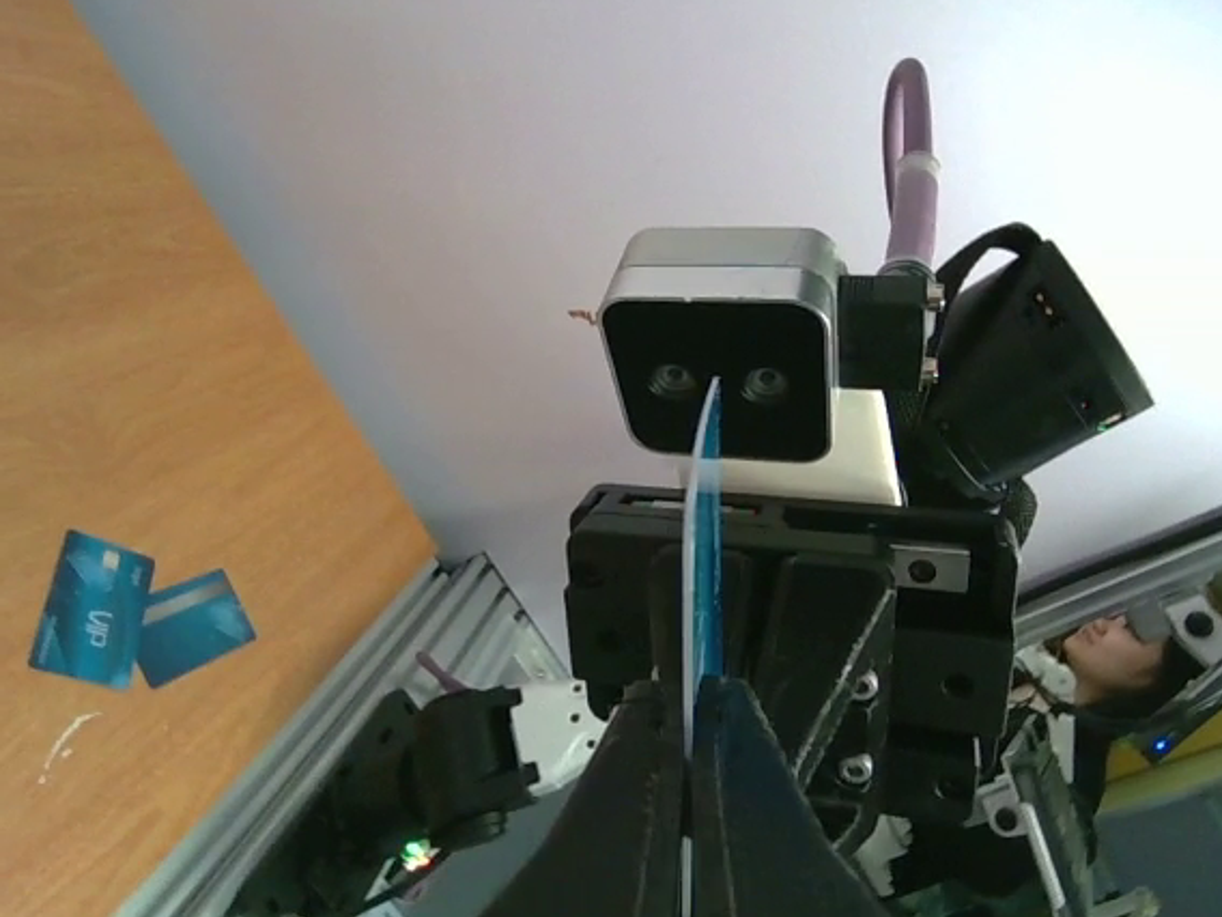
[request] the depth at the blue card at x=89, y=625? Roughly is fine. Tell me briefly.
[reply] The blue card at x=89, y=625 has a depth from the camera of 47 cm.
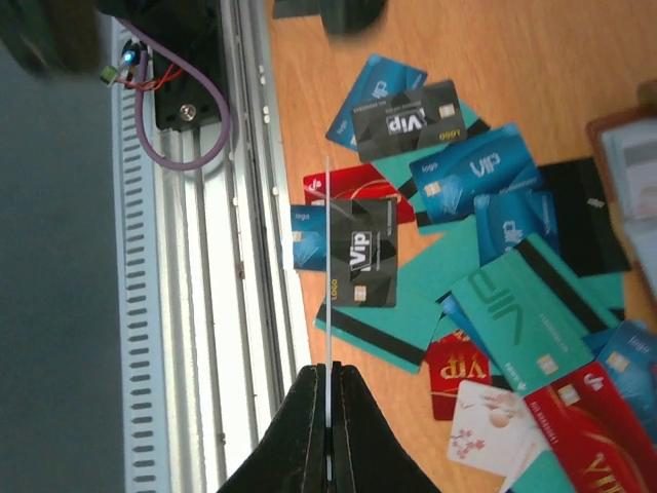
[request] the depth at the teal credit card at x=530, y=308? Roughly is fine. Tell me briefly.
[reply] The teal credit card at x=530, y=308 has a depth from the camera of 27 cm.
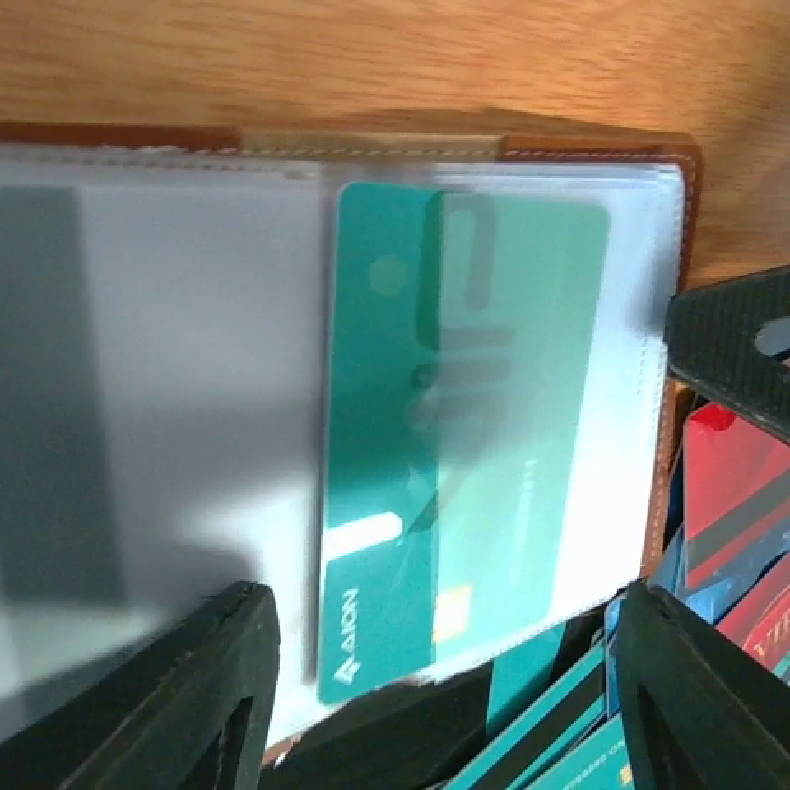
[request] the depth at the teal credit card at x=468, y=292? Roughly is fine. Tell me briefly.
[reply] The teal credit card at x=468, y=292 has a depth from the camera of 10 cm.
